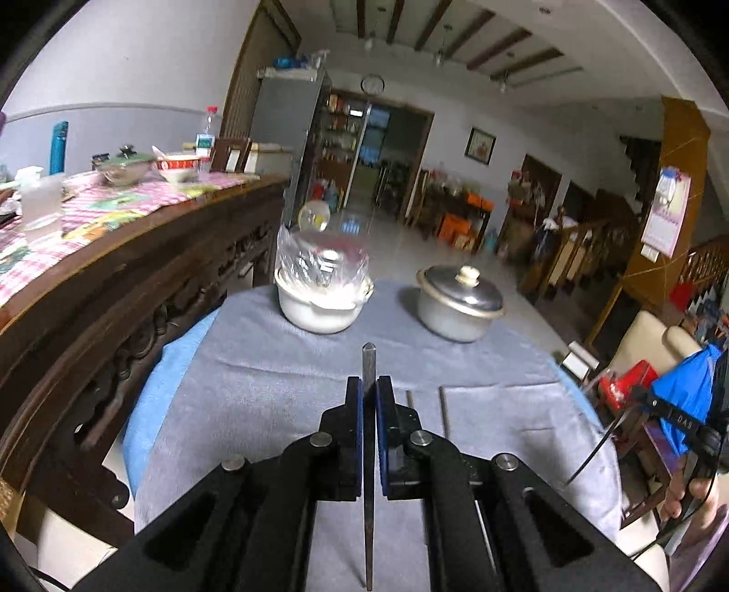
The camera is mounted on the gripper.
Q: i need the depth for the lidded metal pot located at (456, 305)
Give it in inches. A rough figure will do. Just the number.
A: 21
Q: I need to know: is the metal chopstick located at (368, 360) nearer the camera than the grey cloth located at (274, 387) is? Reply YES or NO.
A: YES
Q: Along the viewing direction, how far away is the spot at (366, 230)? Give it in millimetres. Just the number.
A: 3579
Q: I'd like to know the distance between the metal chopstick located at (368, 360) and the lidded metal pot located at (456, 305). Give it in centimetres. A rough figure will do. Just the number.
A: 44
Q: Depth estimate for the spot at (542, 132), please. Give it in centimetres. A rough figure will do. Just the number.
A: 353
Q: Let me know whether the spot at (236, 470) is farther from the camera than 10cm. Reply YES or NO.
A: NO
